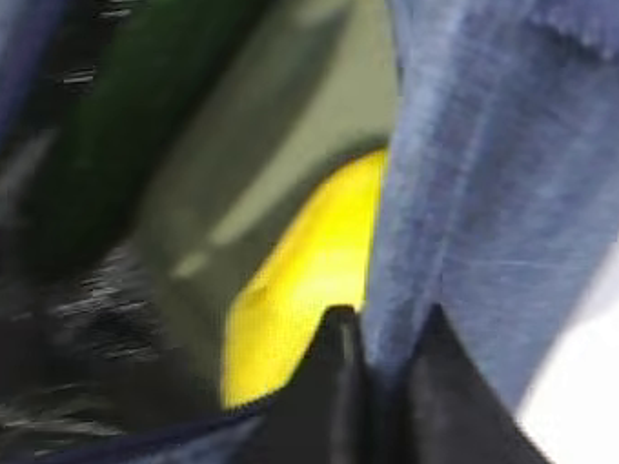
(1) Tell which is farther away: the spot at (465, 404) or the spot at (590, 410). Use a full sentence.
Solution: Of the spot at (465, 404) and the spot at (590, 410), the more remote from the camera is the spot at (590, 410).
(2) If you measured from the camera, would the spot at (592, 408) or the spot at (326, 408) be closer? Use a full sentence.
Solution: Of the spot at (592, 408) and the spot at (326, 408), the lower depth value goes to the spot at (326, 408).
(3) What's the z-distance of the spot at (374, 357) from the camera? Round it. Use a full sentence.
Solution: The distance from the camera to the spot at (374, 357) is 0.10 m.
(4) Can you measure the spot at (465, 404) to the spot at (592, 408)? Round it. Use a full sentence.
Solution: The segment joining the spot at (465, 404) and the spot at (592, 408) has a length of 0.17 m.
(5) Can you tell how far the spot at (350, 423) is from the camera? Round it. Use a full sentence.
Solution: Looking through the camera, the spot at (350, 423) is about 0.09 m away.
(6) Where along the depth axis is the spot at (363, 395), counting from the camera? Round it. Use a full sentence.
Solution: The camera sees the spot at (363, 395) at a depth of 0.10 m.
